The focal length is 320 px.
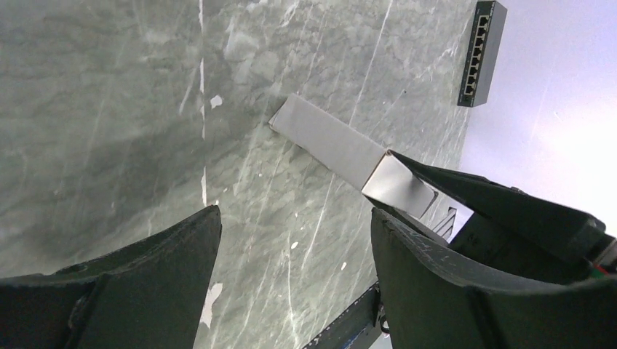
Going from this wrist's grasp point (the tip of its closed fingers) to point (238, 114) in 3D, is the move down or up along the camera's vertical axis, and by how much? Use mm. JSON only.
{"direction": "up", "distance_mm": 54}

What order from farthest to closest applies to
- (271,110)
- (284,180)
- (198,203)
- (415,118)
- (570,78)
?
(570,78), (415,118), (284,180), (271,110), (198,203)

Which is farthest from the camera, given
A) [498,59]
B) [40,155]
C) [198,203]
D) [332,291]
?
[498,59]

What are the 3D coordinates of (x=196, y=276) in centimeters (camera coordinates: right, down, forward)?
(-4.1, 3.7, 11.5)

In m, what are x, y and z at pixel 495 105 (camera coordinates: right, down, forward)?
(0.385, -0.145, 0.638)

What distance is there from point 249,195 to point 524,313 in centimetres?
18.0

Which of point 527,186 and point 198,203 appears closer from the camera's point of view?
point 198,203

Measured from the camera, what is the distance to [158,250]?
91 millimetres

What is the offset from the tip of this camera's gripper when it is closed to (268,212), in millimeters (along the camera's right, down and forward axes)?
(-23, 9, 82)

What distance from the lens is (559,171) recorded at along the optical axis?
1.934 ft

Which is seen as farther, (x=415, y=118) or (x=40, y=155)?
(x=415, y=118)

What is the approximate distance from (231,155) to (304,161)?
2.83 inches

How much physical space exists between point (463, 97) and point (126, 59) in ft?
1.717

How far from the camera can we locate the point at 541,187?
61.4 centimetres

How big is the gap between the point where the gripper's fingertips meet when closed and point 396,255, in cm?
5.8

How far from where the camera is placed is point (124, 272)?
74 millimetres

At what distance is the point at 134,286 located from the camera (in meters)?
0.075

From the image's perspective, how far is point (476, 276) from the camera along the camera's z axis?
0.232ft

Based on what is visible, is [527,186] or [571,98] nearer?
[571,98]

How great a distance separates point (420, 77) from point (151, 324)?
15.11 inches

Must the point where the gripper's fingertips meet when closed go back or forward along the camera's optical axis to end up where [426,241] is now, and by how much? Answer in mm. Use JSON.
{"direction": "back", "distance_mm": 49}

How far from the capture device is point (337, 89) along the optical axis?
0.259 metres

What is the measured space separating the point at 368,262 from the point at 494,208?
25.6 centimetres

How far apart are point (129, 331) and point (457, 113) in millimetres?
579

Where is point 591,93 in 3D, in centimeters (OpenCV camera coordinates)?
(49.3, -14.5, 54.1)

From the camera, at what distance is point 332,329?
0.370m

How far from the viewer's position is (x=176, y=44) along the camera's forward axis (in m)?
0.149
